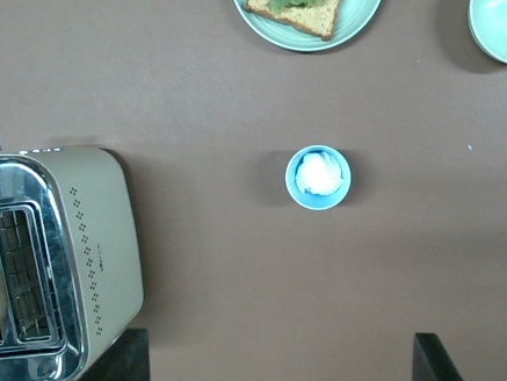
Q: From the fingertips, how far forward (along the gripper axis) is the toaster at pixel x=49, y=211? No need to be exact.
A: 11 in
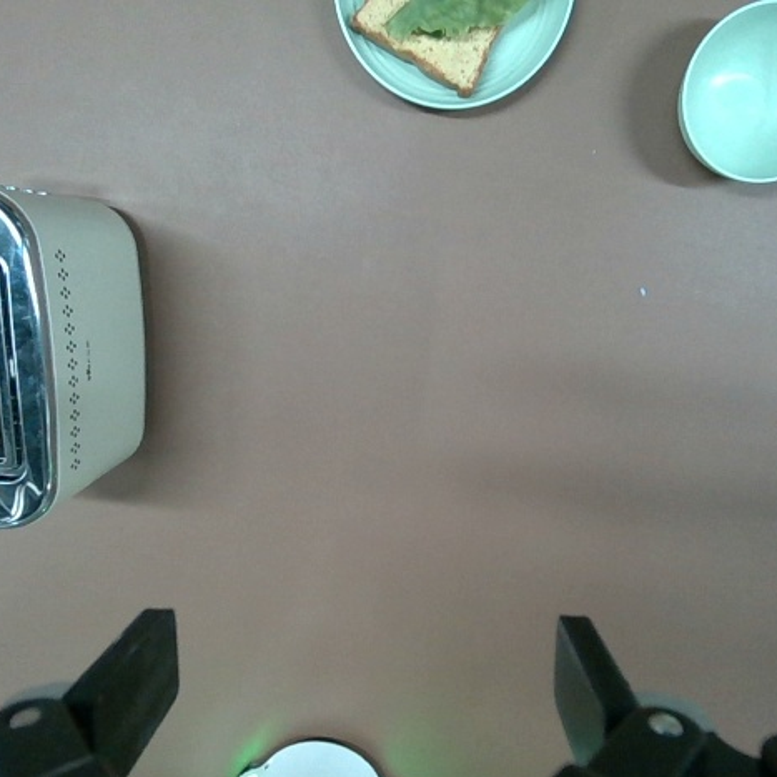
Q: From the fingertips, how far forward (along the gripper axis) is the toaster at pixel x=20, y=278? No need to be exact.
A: 11 in
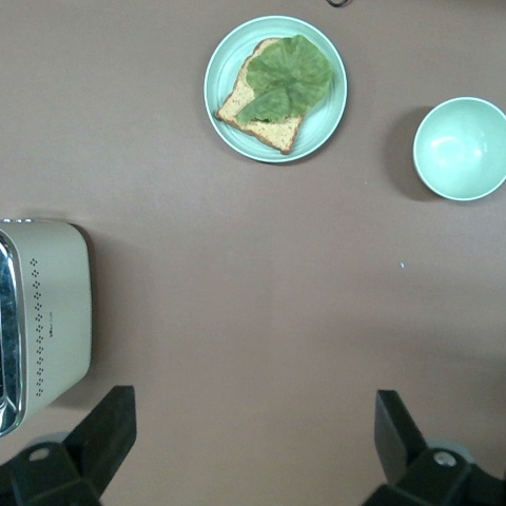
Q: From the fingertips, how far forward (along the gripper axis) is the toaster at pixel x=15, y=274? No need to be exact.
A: 11 in
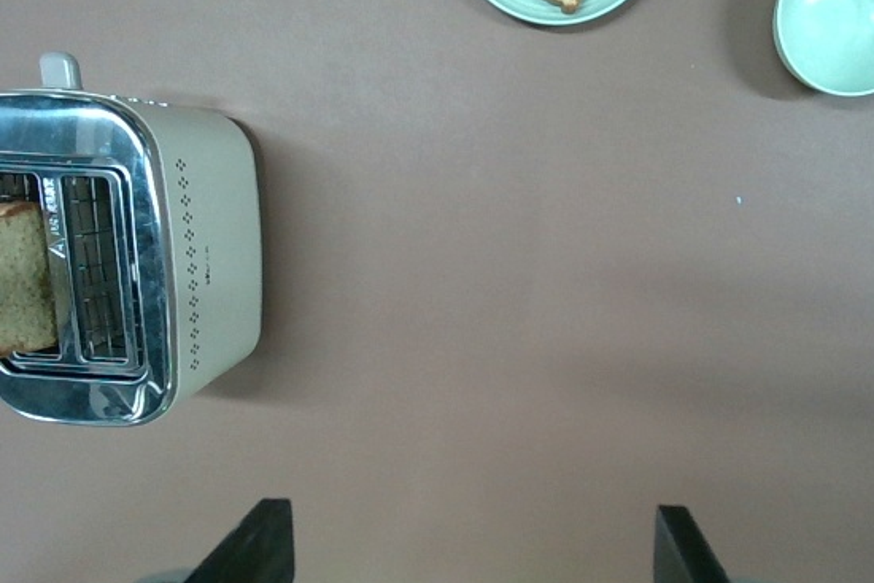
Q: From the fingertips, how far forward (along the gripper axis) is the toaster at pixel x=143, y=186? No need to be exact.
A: 11 in
